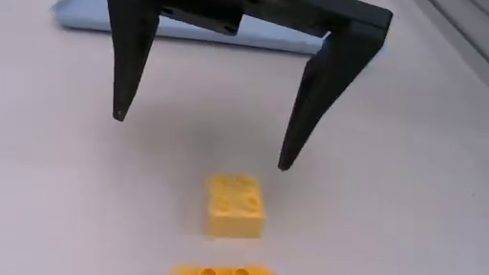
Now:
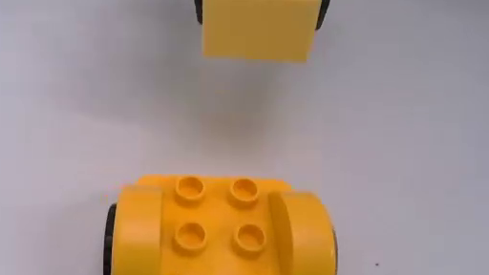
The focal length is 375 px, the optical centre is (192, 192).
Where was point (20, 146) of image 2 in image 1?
[90, 245]
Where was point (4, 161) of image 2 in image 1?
[81, 256]
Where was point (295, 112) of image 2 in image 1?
[276, 211]
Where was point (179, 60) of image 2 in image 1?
[192, 174]
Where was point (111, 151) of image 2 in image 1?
[151, 246]
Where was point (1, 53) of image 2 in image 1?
[68, 174]
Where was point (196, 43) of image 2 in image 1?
[204, 159]
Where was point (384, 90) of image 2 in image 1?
[340, 190]
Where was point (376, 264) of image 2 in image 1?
out of view
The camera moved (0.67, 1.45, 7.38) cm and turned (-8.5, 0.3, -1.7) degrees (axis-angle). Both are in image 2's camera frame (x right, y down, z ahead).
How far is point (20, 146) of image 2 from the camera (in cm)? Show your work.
Match in image 1: (90, 245)
Lens distortion: small
With the camera's turn undone = (90, 245) rotated by (8.5, -0.3, 1.7) degrees = (88, 186)
Parallax in x = 88 - 20 = 68 px
Pixels from centre = 88 - 192 = -104 px
Depth = (focal length · move right - pixels from centre · move ahead) / parallax = (375 · 0.67 - (-104) · 7.38) / 68 = (251.25 - (-767.52)) / 68 = 1018.77 / 68 = 15.0 cm
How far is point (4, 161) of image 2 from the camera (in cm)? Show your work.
Match in image 1: (81, 256)
Lens distortion: small
With the camera's turn undone = (81, 256) rotated by (8.5, -0.3, 1.7) degrees = (79, 197)
Parallax in x = 79 - 4 = 75 px
Pixels from centre = 79 - 192 = -113 px
Depth = (focal length · move right - pixels from centre · move ahead) / parallax = (375 · 0.67 - (-113) · 7.38) / 75 = (251.25 - (-833.94)) / 75 = 1085.19 / 75 = 14.5 cm
